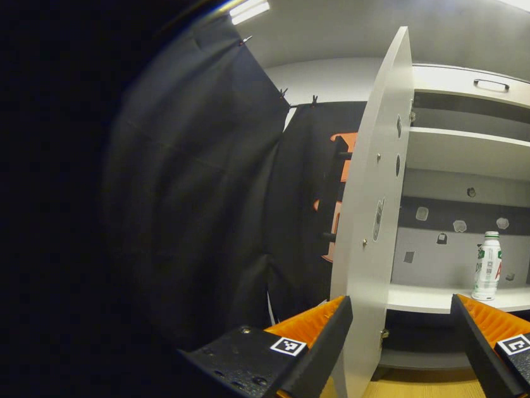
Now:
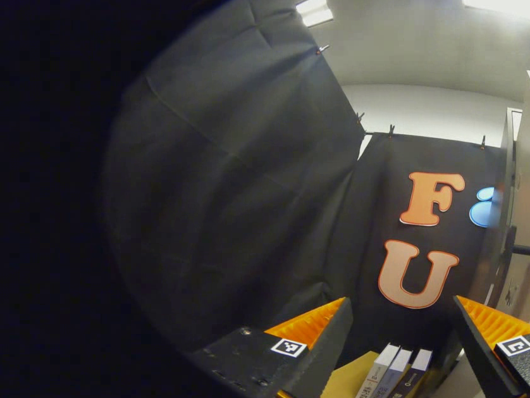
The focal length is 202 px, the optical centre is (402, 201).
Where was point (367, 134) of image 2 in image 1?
[292, 107]
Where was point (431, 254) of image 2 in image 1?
hidden
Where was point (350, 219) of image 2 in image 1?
[280, 189]
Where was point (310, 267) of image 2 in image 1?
[251, 240]
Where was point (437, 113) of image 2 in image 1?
[364, 80]
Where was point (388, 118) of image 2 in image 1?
[312, 89]
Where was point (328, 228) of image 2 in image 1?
[261, 201]
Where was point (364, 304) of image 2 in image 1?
[309, 269]
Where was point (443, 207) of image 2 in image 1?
hidden
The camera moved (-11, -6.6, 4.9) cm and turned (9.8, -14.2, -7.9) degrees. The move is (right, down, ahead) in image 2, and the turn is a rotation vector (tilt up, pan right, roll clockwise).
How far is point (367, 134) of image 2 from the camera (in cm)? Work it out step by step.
Same point in image 1: (292, 107)
Lens distortion: too large to triangulate
Estimated depth ≈ 118.7 cm
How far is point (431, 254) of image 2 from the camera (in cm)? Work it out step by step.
Same point in image 1: hidden, so can't triangulate
Estimated depth ≈ 78.9 cm
